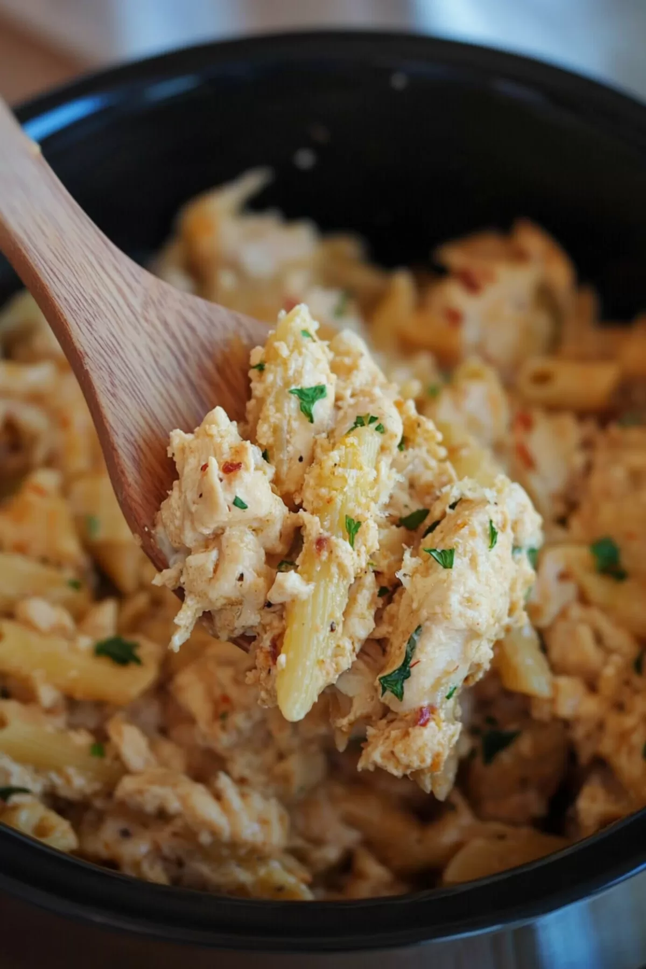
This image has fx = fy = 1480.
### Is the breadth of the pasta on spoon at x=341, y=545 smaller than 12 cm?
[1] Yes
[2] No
[1] Yes

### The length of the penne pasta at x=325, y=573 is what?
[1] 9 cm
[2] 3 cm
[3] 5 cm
[3] 5 cm

